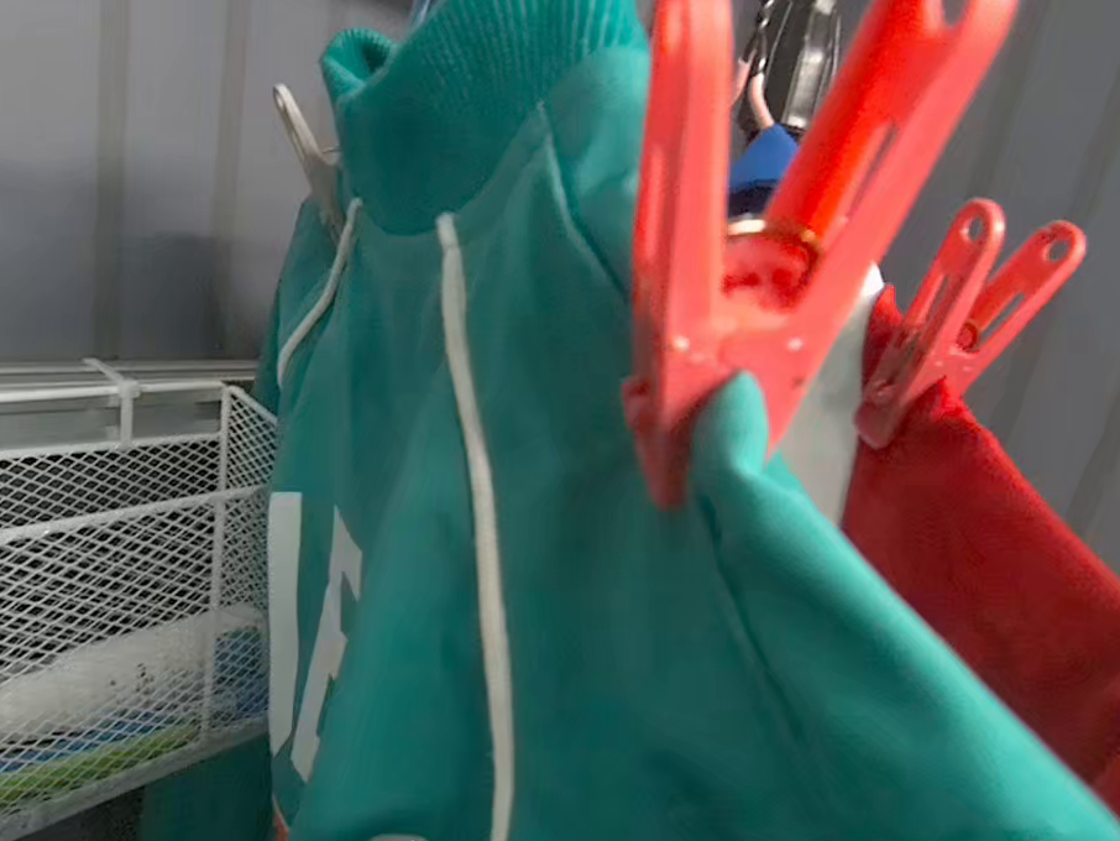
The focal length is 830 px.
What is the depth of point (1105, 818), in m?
0.07
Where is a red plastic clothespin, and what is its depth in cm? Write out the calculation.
Pixel: (969, 312)
Edge pixels: (920, 289), (996, 356)
Apparent size = √((996 - 920)² + (356 - 289)²) = 101 px
True size ≈ 2.3 cm
Distance = focal length × true size / apparent size = 830 × 2.3 / 101 = 18.9 cm
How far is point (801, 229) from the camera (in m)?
0.09
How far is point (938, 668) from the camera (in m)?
0.08
